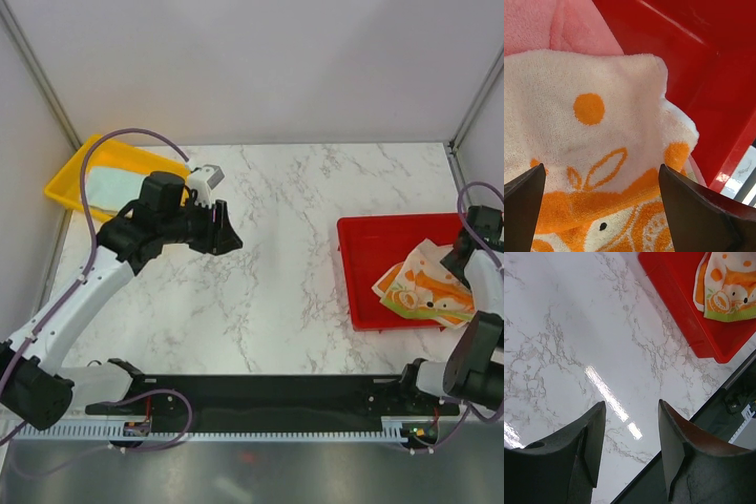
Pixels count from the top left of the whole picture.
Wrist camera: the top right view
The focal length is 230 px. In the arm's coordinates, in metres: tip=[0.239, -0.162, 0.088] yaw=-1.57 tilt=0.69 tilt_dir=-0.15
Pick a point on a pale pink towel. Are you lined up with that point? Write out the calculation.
Pale pink towel: pixel (512, 28)
Going straight down, the gripper lands at: (598, 163)
Error right in the image ≈ -0.057 m
Error up in the image ≈ 0.095 m
Image right, in the arm's axes = (cos(yaw), sin(yaw)) = (cos(-1.57), sin(-1.57)) = (0.001, -1.000)
Image up, in the arm's axes = (-sin(yaw), cos(yaw)) = (1.000, 0.001)
Move = error right × image right + error up × image up = -0.057 × (0.001, -1.000) + 0.095 × (1.000, 0.001) = (0.095, 0.057) m
New position = tip + move = (0.239, -0.162) + (0.095, 0.057) = (0.334, -0.105) m
Length of the move = √(0.095² + 0.057²) = 0.111 m
Lined up (within 0.02 m)? 0.111 ≥ 0.02, so no
